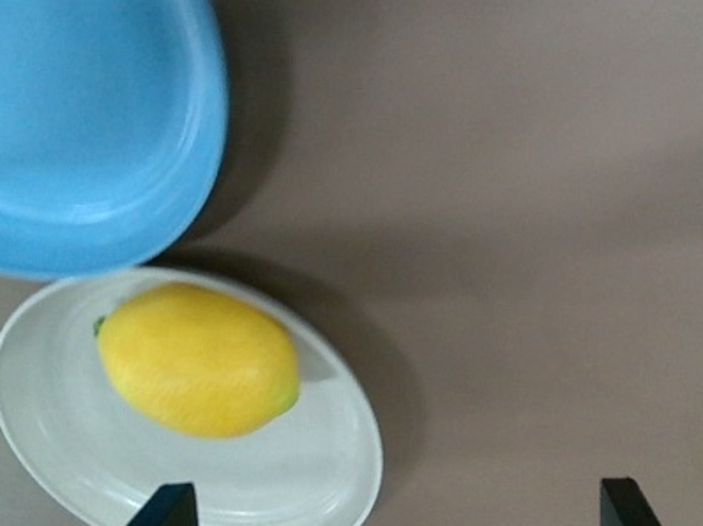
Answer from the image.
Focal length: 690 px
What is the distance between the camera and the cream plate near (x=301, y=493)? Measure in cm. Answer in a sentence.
The image puts the cream plate near (x=301, y=493) at a depth of 38.4 cm.

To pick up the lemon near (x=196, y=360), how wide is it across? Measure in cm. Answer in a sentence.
The real-world width of the lemon near (x=196, y=360) is close to 6.1 cm.

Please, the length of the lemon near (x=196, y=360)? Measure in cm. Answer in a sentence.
In real life, the lemon near (x=196, y=360) is about 9.1 cm long.

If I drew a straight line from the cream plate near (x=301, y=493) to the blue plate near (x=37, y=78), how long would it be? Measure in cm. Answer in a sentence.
The distance separating the cream plate near (x=301, y=493) and the blue plate near (x=37, y=78) is roughly 25.0 cm.

